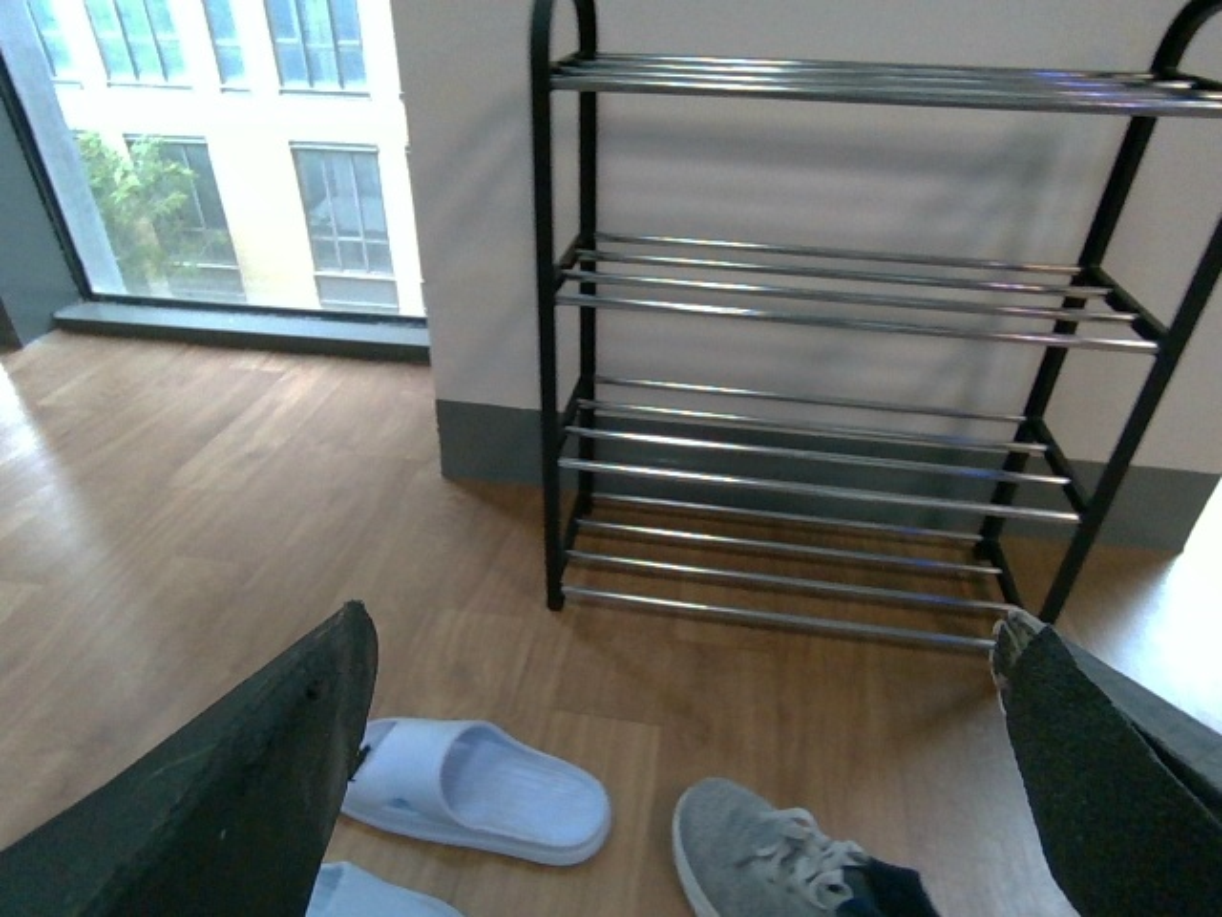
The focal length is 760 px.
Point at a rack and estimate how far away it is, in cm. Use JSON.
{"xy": [638, 524], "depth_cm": 91.1}
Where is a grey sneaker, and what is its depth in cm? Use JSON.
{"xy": [753, 858], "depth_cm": 52.5}
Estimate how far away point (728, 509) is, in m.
0.895
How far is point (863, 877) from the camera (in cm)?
49.3
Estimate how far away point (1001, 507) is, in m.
0.839
